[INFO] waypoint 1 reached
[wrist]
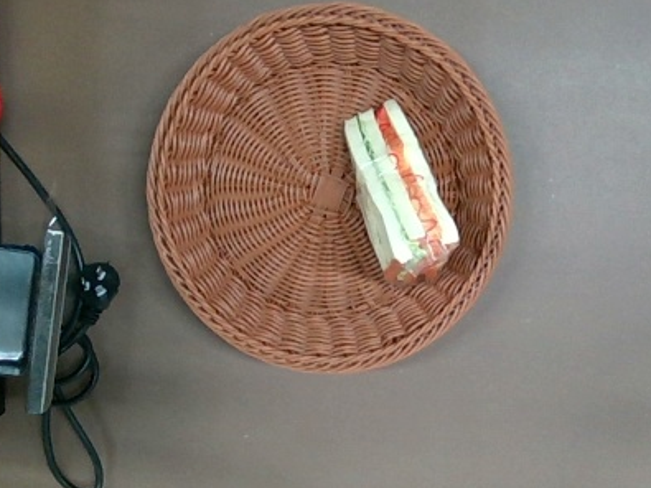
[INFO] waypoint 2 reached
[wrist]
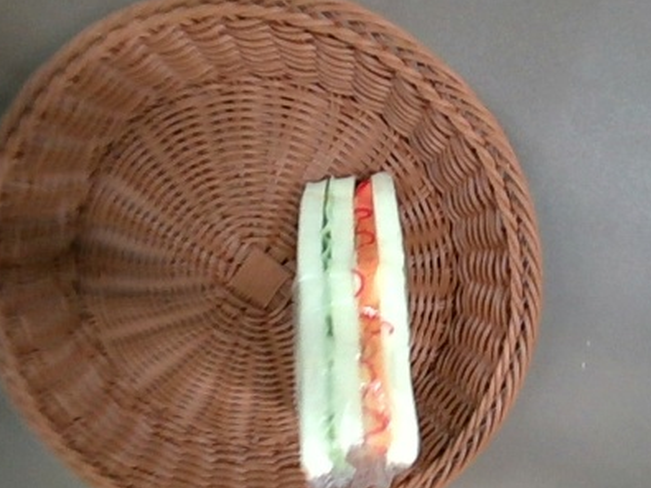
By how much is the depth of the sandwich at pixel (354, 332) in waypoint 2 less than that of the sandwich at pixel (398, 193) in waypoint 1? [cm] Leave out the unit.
18.4

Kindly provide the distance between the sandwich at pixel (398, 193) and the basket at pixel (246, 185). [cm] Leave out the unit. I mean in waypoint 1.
14.7

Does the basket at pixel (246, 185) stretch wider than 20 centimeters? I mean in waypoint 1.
Yes

